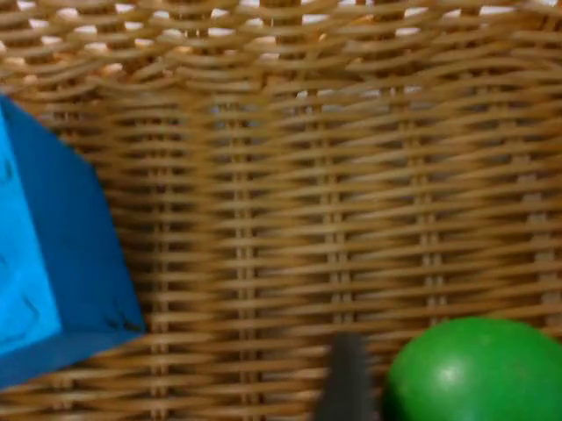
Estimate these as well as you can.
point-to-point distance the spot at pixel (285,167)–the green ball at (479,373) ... 7.6 cm
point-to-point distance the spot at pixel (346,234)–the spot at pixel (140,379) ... 6.8 cm
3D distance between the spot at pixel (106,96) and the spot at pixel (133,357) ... 7.6 cm
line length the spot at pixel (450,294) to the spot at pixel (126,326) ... 8.4 cm
